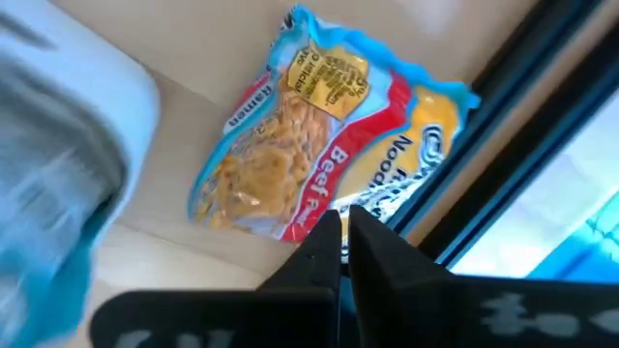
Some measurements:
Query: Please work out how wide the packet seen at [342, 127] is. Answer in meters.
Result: 0.101 meters.
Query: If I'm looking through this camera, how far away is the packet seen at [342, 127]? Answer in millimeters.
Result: 149 millimeters.
